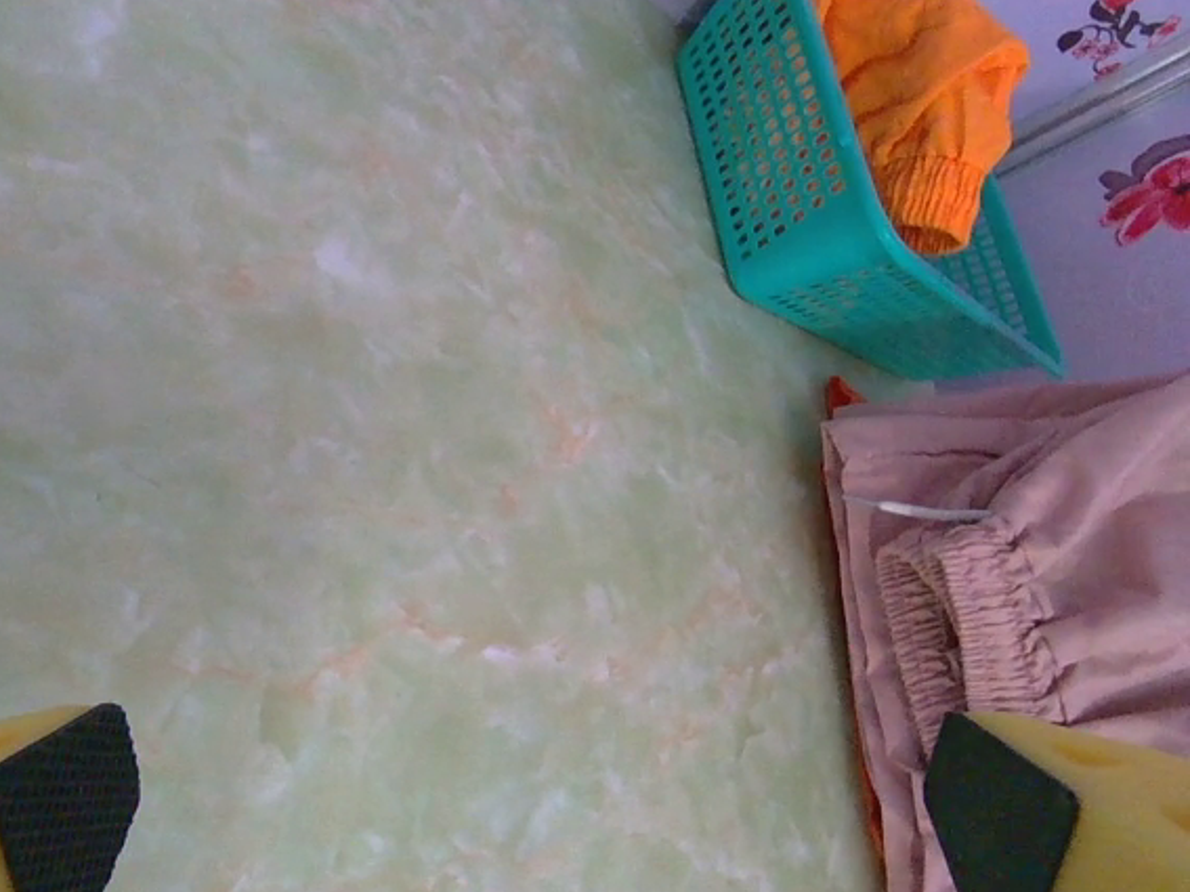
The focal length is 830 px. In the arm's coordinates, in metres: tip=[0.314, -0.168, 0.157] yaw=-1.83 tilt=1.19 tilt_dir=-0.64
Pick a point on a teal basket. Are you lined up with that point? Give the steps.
Teal basket: at (815, 252)
Where the gripper would land if lowered vertically: (97, 799)
Gap right in the image ≈ 0.279 m
Gap up in the image ≈ 0.298 m
Image right, in the arm's axes = (cos(yaw), sin(yaw)) = (cos(-1.83), sin(-1.83)) = (-0.256, -0.967)
Image up, in the arm's axes = (-sin(yaw), cos(yaw)) = (0.967, -0.256)
Move = gap right × image right + gap up × image up = 0.279 × (-0.256, -0.967) + 0.298 × (0.967, -0.256) = (0.217, -0.346) m
Target = tip + move = (0.314, -0.168) + (0.217, -0.346) = (0.531, -0.514) m
Length of the move = √(0.217² + (-0.346)²) = 0.408 m
Lined up (within 0.02 m)? 0.408 ≥ 0.02, so no
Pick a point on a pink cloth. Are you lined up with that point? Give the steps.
Pink cloth: at (1044, 609)
Where the gripper would land if lowered vertically: (97, 799)
Gap right in the image ≈ 0.356 m
Gap up in the image ≈ 0.105 m
Image right, in the arm's axes = (cos(yaw), sin(yaw)) = (cos(-1.83), sin(-1.83)) = (-0.256, -0.967)
Image up, in the arm's axes = (-sin(yaw), cos(yaw)) = (0.967, -0.256)
Move = gap right × image right + gap up × image up = 0.356 × (-0.256, -0.967) + 0.105 × (0.967, -0.256) = (0.010, -0.371) m
Target = tip + move = (0.314, -0.168) + (0.010, -0.371) = (0.324, -0.539) m
Length of the move = √(0.010² + (-0.371)²) = 0.371 m
Lined up (within 0.02 m)? 0.371 ≥ 0.02, so no
